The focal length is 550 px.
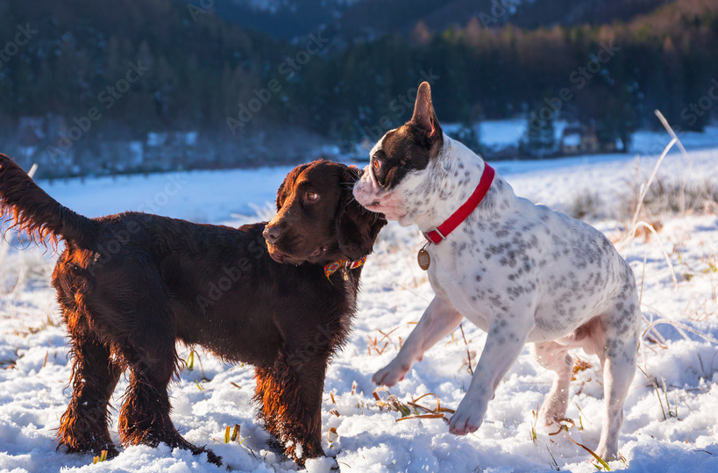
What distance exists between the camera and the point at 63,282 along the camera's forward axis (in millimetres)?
2470

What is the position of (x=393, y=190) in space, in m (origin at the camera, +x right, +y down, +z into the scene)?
(0.14, -0.19, 2.37)

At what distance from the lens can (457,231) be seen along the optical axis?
246 centimetres

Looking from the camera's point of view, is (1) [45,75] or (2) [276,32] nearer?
(1) [45,75]

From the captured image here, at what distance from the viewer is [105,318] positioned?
2381 mm

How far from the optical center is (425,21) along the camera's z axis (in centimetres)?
4402

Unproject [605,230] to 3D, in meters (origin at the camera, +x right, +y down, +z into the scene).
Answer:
(3.21, -0.07, 7.39)

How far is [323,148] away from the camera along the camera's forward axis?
24.1 m

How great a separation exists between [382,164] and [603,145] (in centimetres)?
2354

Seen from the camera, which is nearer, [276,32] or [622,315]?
[622,315]

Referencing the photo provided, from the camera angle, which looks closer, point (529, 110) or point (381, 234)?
point (381, 234)

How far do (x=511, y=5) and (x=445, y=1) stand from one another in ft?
17.3

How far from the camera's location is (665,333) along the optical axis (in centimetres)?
382

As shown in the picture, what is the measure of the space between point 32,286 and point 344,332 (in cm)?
674

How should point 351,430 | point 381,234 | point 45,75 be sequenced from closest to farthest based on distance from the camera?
point 351,430
point 381,234
point 45,75

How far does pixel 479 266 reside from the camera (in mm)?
2410

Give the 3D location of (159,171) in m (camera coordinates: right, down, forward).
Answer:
(-7.36, -2.40, 20.02)

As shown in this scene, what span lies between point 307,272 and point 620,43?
3399cm

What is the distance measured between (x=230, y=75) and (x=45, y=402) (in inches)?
954

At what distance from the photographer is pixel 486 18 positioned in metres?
38.0

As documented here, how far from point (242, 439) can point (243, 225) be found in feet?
3.69

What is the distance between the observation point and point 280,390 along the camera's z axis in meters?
2.66

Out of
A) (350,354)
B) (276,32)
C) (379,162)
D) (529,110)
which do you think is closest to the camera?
(379,162)
